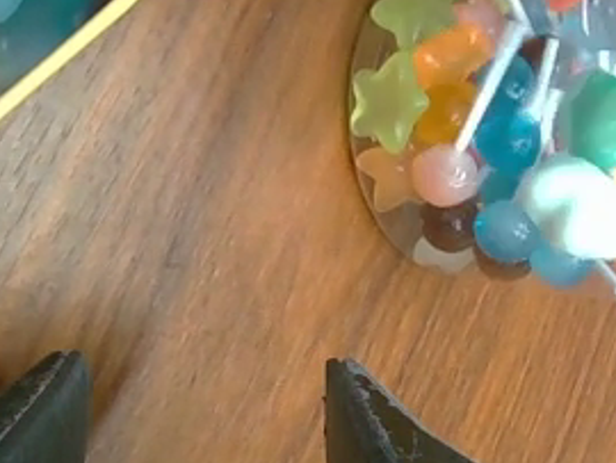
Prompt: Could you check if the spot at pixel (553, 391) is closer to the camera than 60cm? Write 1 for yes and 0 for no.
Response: 1

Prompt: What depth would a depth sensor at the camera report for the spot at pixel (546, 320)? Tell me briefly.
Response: The camera is 27.1cm from the spot at pixel (546, 320).

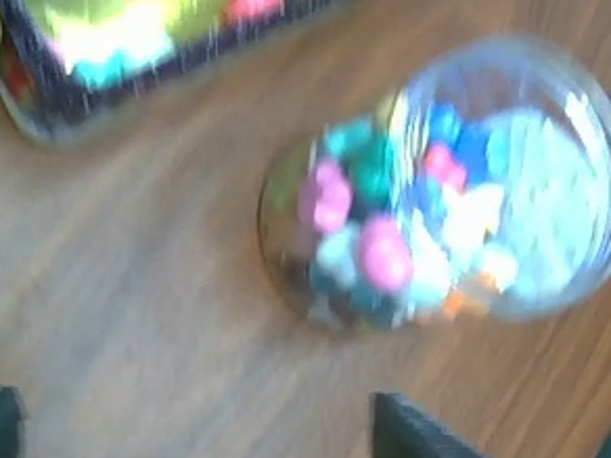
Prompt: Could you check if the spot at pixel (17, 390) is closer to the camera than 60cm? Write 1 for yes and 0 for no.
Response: 1

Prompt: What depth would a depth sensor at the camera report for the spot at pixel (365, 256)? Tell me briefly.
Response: The camera is 26.8cm from the spot at pixel (365, 256).

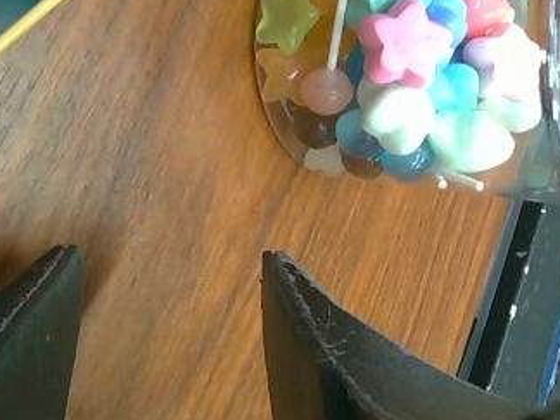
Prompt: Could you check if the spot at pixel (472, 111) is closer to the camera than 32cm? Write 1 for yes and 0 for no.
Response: 1

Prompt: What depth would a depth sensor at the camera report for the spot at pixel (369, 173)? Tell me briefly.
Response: The camera is 20.9cm from the spot at pixel (369, 173).

